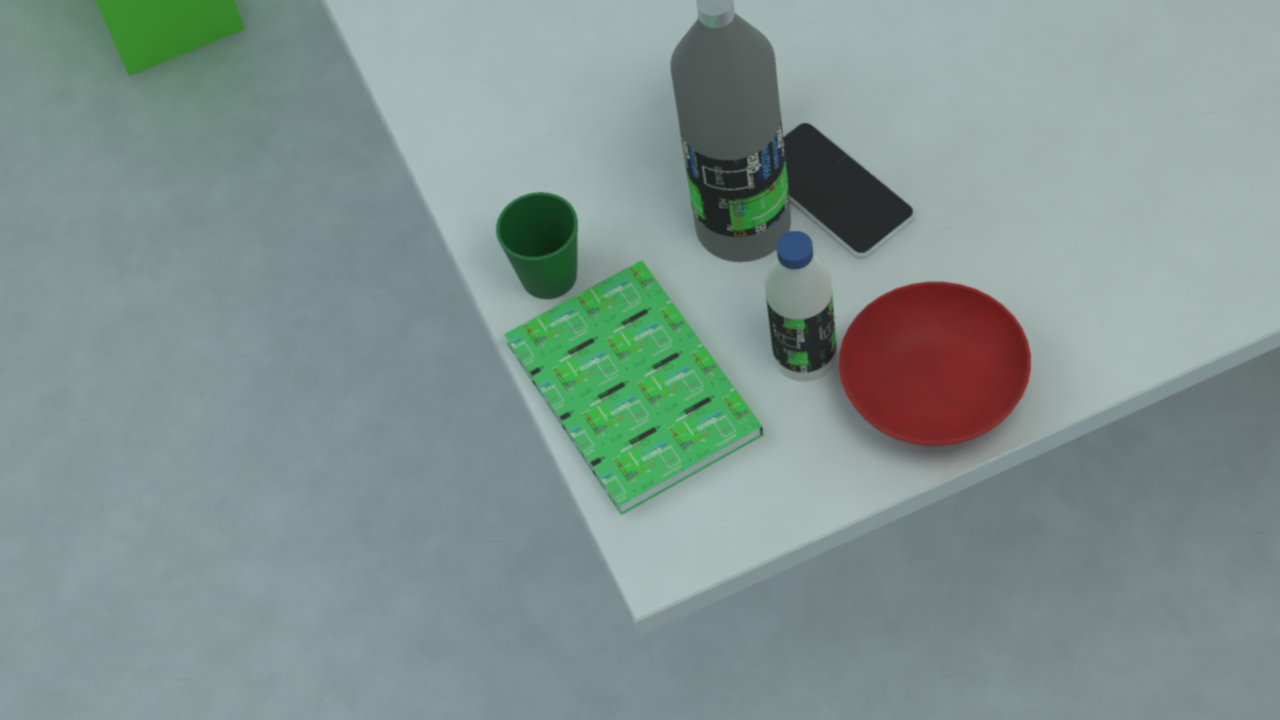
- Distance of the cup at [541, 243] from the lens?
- 227 cm
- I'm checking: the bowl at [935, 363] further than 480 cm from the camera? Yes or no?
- no
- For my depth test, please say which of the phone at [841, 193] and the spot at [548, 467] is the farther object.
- the spot at [548, 467]
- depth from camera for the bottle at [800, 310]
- 208 cm
